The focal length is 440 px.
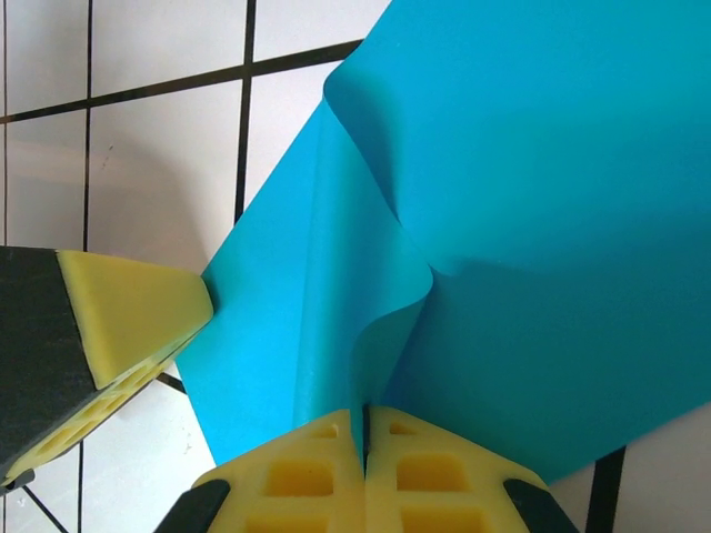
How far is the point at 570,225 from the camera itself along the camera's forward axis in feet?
0.245

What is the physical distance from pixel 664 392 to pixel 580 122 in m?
0.045

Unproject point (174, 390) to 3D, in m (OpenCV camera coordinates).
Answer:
(-0.062, 0.041, 0.151)

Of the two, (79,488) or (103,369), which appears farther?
(79,488)

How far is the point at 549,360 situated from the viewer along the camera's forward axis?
76 millimetres

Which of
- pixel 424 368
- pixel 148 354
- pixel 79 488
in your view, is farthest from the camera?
pixel 79 488

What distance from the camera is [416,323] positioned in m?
0.088

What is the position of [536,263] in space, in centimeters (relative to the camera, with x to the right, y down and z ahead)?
(3.2, -0.1, 7.7)

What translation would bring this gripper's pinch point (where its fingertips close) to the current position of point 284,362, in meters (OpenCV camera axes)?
(-0.021, -0.010, 0.024)

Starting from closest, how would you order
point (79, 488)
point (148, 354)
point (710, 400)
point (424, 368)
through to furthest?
point (710, 400) → point (424, 368) → point (148, 354) → point (79, 488)

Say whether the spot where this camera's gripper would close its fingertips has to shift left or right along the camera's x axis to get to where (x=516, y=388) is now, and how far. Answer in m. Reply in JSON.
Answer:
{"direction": "right", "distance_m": 0.027}

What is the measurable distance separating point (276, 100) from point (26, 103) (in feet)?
0.603

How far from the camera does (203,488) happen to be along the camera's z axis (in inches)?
2.46

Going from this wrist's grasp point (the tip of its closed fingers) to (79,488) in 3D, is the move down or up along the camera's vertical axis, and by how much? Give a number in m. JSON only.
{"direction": "down", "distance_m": 0.066}

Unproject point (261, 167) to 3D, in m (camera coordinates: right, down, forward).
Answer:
(-0.026, -0.029, 0.122)

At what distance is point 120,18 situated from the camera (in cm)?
16.3

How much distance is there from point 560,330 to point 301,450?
48 mm

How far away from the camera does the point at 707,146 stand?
64mm

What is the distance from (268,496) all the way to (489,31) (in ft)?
0.287

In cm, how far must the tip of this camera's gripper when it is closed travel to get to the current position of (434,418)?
1.6

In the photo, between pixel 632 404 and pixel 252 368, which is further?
pixel 252 368

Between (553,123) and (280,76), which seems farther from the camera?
(280,76)

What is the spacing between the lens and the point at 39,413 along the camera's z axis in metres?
0.097

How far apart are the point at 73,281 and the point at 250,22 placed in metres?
0.084

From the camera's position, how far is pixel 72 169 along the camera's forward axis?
19.2cm

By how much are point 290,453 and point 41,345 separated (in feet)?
0.225

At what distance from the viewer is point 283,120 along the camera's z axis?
116mm
